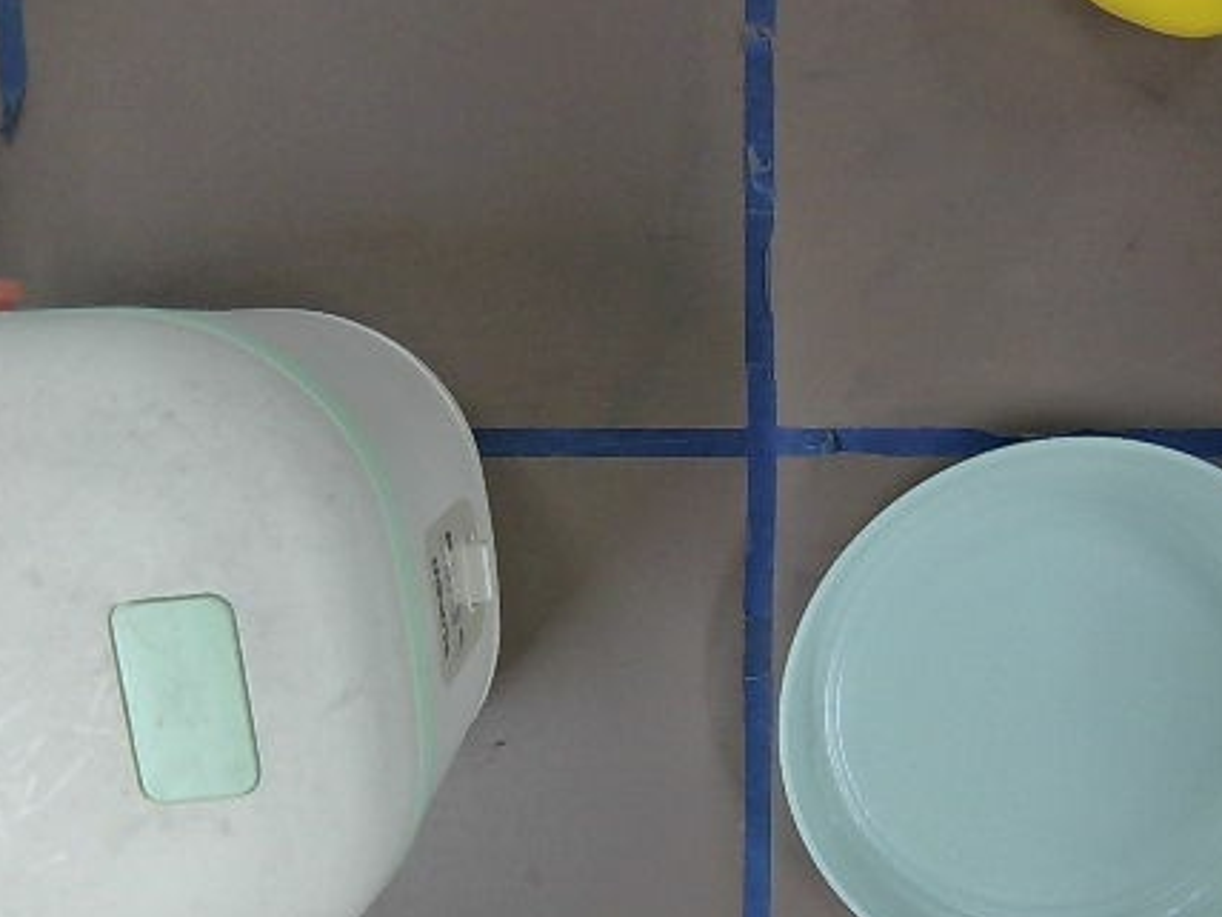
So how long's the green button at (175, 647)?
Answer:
0.045 metres
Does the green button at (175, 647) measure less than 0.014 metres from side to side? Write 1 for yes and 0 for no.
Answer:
0
